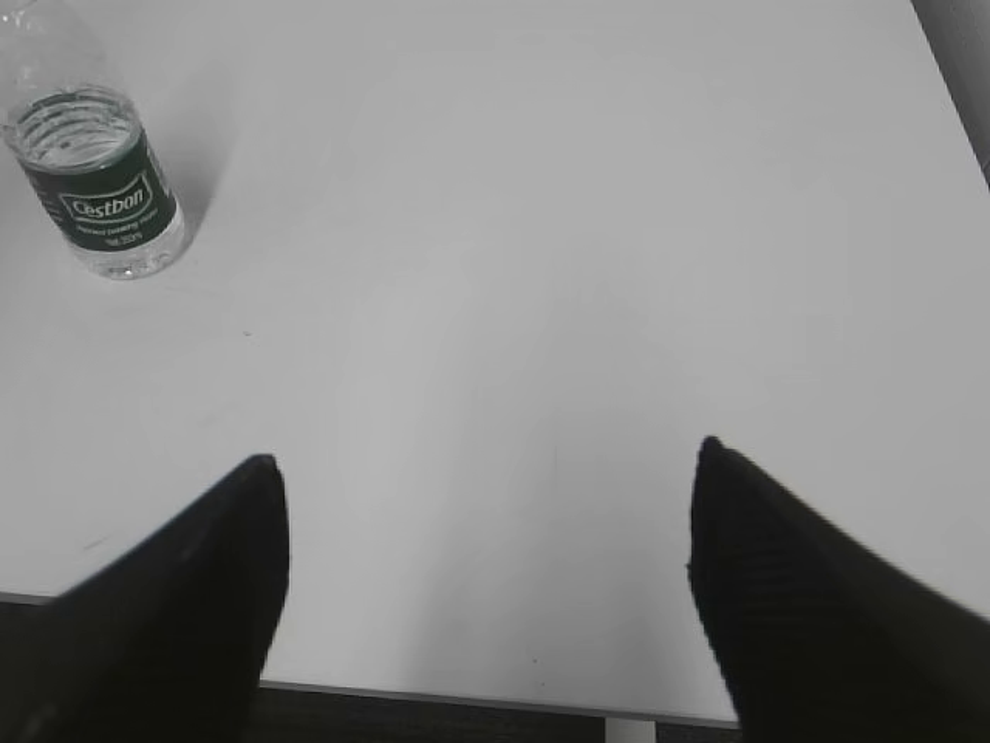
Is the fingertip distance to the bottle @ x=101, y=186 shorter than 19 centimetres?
No.
